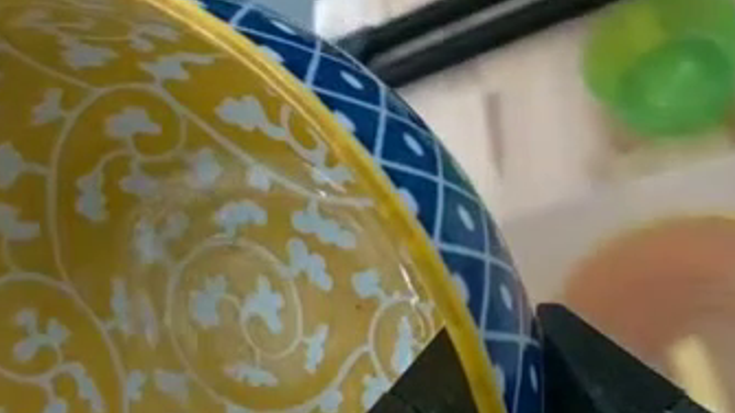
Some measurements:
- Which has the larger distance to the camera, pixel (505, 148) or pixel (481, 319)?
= pixel (505, 148)
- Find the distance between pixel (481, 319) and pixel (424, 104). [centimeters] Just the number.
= 57.8
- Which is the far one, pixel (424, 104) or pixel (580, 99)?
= pixel (424, 104)
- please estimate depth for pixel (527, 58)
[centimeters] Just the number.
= 60.3
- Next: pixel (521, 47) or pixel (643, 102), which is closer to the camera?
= pixel (643, 102)
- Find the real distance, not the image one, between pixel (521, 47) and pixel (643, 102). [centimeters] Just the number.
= 13.3
